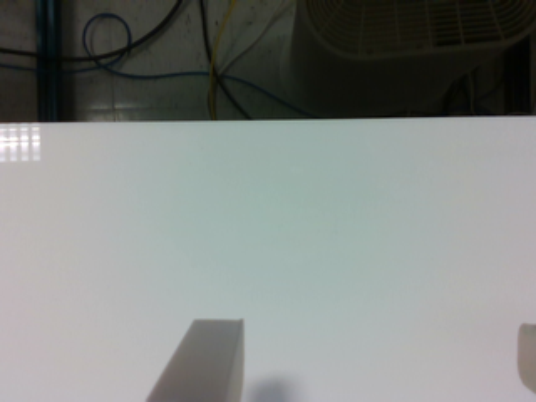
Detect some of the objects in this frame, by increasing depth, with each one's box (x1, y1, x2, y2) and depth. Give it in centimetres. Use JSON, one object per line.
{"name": "beige plastic air purifier", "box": [281, 0, 536, 117], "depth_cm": 82.9}
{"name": "black cable", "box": [0, 0, 183, 62], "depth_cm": 126.4}
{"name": "black cable", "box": [199, 0, 251, 121], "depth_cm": 126.7}
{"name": "white cable", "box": [216, 0, 293, 75], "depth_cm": 126.8}
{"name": "black cable", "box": [442, 79, 462, 116], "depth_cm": 129.6}

